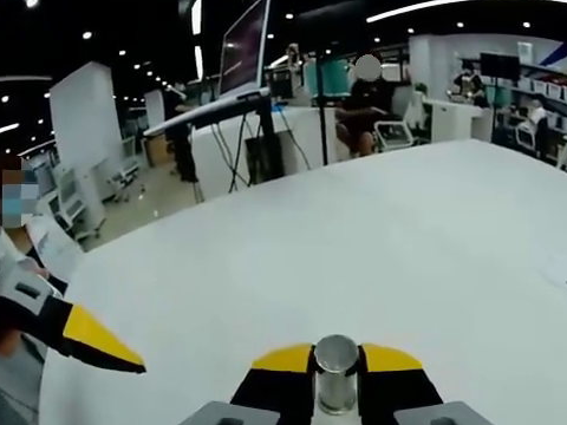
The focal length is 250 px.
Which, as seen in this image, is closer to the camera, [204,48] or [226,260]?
[226,260]

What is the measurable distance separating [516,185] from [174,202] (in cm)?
285.5

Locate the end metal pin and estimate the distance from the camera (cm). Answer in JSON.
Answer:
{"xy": [337, 377], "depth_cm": 8.9}

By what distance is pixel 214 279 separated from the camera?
0.820 ft

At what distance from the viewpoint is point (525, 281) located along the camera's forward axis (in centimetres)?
14.9

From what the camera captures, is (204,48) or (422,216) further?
(204,48)

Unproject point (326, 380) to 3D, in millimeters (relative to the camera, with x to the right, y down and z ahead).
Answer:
(17, 76, 93)

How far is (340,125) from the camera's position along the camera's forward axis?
6.896 ft

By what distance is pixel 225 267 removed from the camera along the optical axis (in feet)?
0.867

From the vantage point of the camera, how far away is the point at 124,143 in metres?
3.301

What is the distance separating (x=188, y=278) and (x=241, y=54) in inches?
20.55

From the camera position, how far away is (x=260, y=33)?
0.423 meters

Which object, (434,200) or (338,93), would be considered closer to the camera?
(434,200)

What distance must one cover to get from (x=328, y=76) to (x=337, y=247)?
1576mm

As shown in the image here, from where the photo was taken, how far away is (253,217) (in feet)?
1.177

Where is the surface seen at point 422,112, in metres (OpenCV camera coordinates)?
(1.842, -1.434, 2.869)

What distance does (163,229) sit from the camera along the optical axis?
1.257 ft

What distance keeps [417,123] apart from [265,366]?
3621 mm
